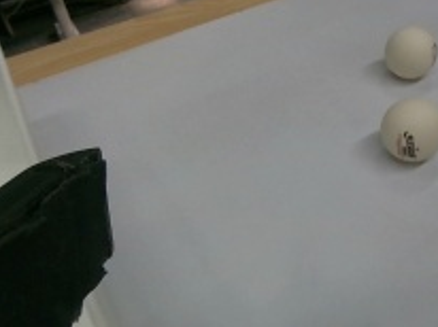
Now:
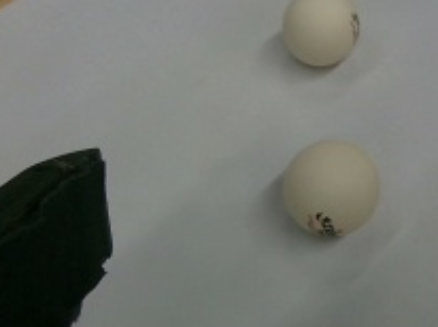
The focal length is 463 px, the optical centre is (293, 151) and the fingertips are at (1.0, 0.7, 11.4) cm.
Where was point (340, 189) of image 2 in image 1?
[419, 123]
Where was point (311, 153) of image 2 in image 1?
[403, 101]
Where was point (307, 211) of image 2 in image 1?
[396, 132]
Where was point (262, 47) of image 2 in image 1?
[367, 66]
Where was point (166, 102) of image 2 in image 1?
[295, 89]
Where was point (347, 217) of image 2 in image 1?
[423, 140]
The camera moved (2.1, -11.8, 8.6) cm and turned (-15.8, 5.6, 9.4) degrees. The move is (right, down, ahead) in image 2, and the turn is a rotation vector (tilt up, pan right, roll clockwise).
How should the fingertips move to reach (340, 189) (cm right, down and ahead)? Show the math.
Match in image 1: (419, 123)
Lens distortion: small
Without the rotation = (419, 123) rotated by (15.8, -5.6, -9.4) degrees = (360, -26)
Parallax in y = -26 - 189 = -215 px
Pixels from centre = -26 - 151 = -177 px
Depth = (focal length * move down - pixels from centre * move ahead) / parallax = (463 * (-11.8) - (-177) * 8.6) / (-215) = (-5463.4 - (-1522.2)) / (-215) = -3941.2 / (-215) = 18.3 cm
Right of the camera = (x - centre x) * depth / focal length = (340 - 293) * 18.3 / 463 = 1.9 cm
Down from the camera = (y - centre y) * depth / focal length = (189 - 151) * 18.3 / 463 = 1.5 cm
Offset = (right, down, depth) - fingertips = (1.9, 1.5, 18.3) - (1.0, 0.7, 11.4) = (0.9, 0.8, 6.9) cm
Between the fingers? no
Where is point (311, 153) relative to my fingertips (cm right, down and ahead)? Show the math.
Match in image 1: (403, 101)
Lens distortion: small
Without the rotation = (403, 101) rotated by (15.8, -5.6, -9.4) degrees = (342, -48)
Parallax in y = -48 - 153 = -201 px
Pixels from centre = -48 - 151 = -199 px
Depth = (focal length * move down - pixels from centre * move ahead) / parallax = (463 * (-11.8) - (-199) * 8.6) / (-201) = (-5463.4 - (-1711.4)) / (-201) = -3752 / (-201) = 18.7 cm
Right of the camera = (x - centre x) * depth / focal length = (311 - 293) * 18.7 / 463 = 0.7 cm
Down from the camera = (y - centre y) * depth / focal length = (153 - 151) * 18.7 / 463 = 0.1 cm
Offset = (right, down, depth) - fingertips = (0.7, 0.1, 18.7) - (1.0, 0.7, 11.4) = (-0.3, -0.6, 7.3) cm
Between the fingers? no
